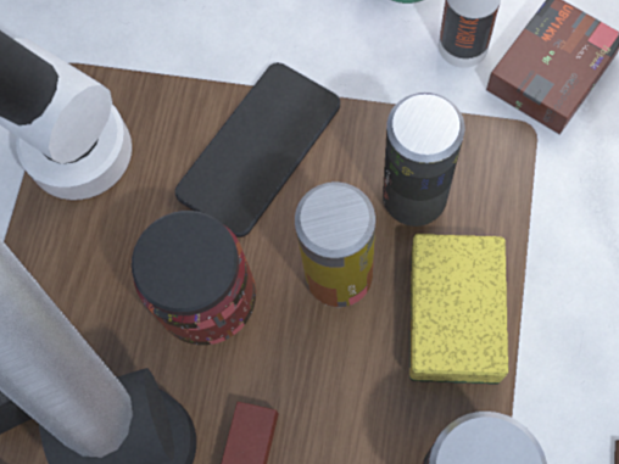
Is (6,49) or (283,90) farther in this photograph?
(283,90)

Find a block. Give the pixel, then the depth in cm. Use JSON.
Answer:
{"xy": [247, 449], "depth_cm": 64.5}

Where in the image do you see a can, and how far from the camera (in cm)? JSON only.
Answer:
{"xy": [420, 157], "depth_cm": 59.5}

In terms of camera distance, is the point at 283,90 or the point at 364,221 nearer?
the point at 364,221

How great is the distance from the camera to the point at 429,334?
65.0 cm

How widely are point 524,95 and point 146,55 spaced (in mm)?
328

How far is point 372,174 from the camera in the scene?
736 millimetres

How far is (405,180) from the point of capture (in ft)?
2.083

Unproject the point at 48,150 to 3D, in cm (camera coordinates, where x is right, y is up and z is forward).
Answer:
(-18.7, 5.8, 64.5)

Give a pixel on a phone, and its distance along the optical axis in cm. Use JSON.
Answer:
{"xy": [258, 149], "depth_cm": 74.0}

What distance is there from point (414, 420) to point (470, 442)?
4.60 inches

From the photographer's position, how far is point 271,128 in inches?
29.38

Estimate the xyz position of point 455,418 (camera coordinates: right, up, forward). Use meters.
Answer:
(0.109, -0.140, 0.666)

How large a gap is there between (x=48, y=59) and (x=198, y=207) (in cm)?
16.2

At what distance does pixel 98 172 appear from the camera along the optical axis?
714mm

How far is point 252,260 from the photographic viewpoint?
2.352ft

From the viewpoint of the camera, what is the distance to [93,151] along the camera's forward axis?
71.8 centimetres

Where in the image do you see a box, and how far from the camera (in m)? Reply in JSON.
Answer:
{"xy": [555, 63], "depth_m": 0.730}

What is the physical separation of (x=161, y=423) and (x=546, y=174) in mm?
370

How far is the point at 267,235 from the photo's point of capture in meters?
0.723
